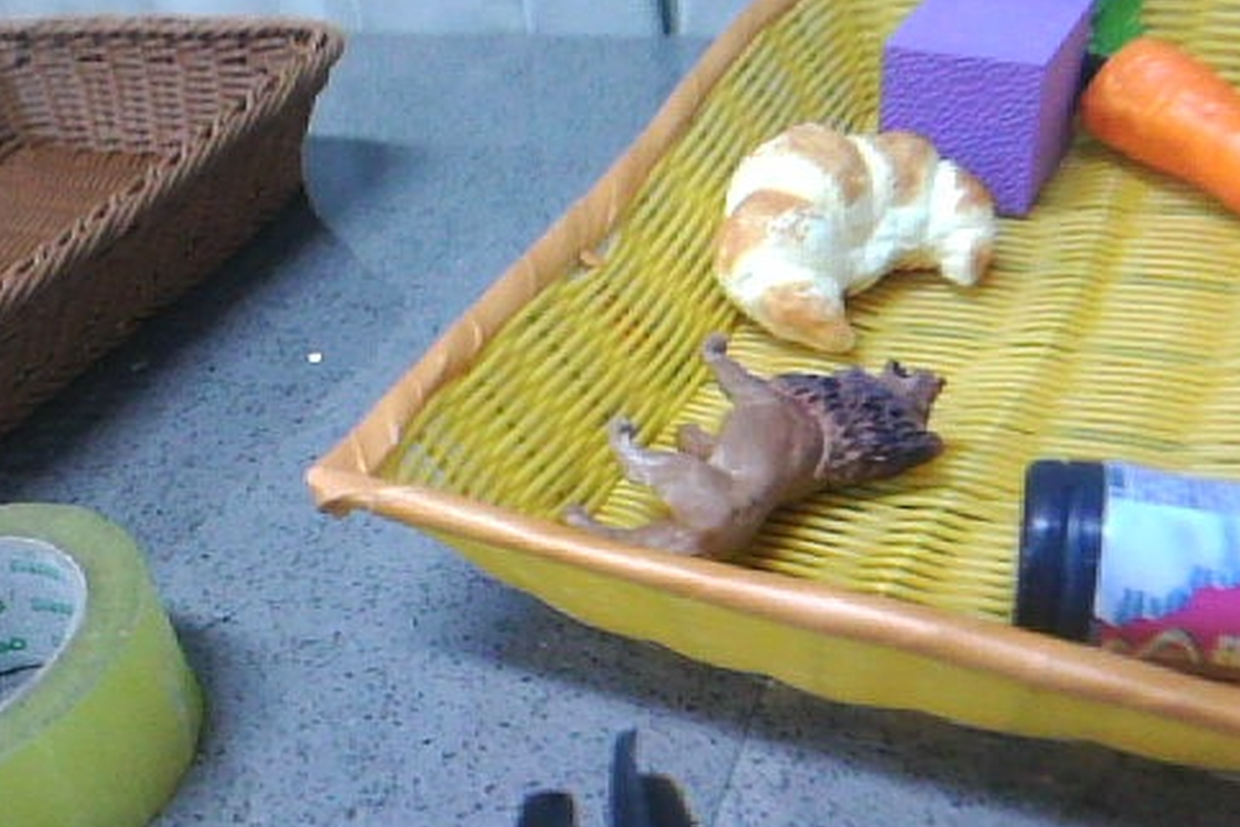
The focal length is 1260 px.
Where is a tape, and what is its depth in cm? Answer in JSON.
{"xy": [14, 617], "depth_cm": 36.3}
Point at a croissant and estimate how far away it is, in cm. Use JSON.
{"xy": [830, 209], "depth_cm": 43.0}
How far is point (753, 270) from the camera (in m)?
0.428
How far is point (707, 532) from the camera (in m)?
0.343
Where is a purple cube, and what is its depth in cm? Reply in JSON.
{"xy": [984, 60], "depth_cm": 44.7}
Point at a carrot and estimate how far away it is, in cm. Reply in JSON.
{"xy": [1156, 104], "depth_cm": 46.2}
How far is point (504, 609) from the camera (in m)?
0.373
